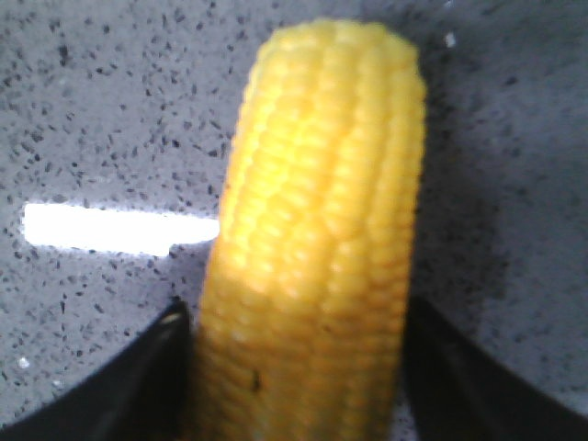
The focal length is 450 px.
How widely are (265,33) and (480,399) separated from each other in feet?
0.339

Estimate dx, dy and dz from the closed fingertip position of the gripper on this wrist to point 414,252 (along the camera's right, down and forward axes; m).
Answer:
(0.034, -0.020, 0.015)

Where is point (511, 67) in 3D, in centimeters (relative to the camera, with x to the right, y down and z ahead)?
(5.8, -3.9, 12.4)

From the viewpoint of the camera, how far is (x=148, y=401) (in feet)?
0.242

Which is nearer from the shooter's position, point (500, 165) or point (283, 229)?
point (283, 229)

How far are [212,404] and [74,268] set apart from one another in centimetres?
7.3

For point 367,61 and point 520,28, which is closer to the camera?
point 367,61

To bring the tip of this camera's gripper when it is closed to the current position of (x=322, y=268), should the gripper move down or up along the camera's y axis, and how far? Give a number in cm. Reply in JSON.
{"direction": "up", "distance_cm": 2.1}

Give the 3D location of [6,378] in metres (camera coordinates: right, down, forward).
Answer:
(-0.094, 0.055, 0.147)

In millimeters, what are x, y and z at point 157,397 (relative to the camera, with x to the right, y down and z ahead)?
(-23, 31, 75)

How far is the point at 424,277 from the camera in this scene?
0.438ft

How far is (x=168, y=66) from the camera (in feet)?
0.424

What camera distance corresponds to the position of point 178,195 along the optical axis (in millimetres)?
134

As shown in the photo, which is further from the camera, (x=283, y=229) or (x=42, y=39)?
(x=42, y=39)

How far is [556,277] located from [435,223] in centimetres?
3.8

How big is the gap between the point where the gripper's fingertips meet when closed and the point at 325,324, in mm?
30

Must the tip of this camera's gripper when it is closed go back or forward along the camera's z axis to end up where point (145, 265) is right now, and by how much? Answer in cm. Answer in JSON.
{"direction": "forward", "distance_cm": 2.1}

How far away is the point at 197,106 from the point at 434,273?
85mm

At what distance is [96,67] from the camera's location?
0.429 ft

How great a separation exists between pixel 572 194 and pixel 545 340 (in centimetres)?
4.4

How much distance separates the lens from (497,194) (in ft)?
0.423

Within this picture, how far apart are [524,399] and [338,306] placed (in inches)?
1.32

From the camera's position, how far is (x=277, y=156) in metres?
0.088

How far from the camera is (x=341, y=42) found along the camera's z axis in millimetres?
92

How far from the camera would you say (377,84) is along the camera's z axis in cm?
9.2
